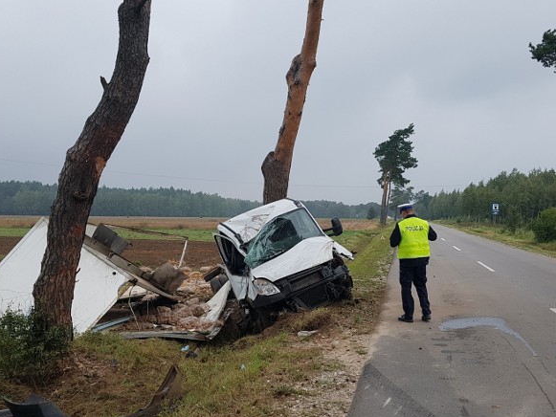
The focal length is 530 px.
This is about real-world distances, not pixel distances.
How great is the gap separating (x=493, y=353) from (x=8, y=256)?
8.46 m

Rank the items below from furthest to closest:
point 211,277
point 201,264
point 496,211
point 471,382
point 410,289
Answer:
point 496,211
point 201,264
point 211,277
point 410,289
point 471,382

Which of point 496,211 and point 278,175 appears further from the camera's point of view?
point 496,211

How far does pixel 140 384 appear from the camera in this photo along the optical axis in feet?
21.1

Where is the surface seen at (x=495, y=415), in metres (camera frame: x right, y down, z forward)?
(1.88, 1.80, 4.48)

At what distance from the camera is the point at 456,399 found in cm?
490

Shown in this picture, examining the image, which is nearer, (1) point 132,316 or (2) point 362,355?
(2) point 362,355

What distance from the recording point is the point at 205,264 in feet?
73.8

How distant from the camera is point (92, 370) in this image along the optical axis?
662cm

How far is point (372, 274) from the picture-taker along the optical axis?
15118 millimetres

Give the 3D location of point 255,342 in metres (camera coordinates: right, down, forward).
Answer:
(-0.34, 2.02, 7.87)

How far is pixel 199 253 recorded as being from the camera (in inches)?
1130

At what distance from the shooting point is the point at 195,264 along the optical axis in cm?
2274

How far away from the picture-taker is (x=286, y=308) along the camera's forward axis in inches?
348

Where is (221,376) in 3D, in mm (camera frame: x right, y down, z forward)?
(-663, 1976, 6157)

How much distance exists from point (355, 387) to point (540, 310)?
5393 mm

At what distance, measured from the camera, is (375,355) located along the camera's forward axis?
6.56 meters

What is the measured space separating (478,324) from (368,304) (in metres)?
2.43

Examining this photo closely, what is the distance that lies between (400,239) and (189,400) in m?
4.65

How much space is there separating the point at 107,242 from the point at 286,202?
12.2ft

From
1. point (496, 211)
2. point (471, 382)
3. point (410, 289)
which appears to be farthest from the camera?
point (496, 211)

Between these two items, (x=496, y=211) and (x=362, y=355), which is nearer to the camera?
(x=362, y=355)

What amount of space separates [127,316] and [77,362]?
3068 millimetres
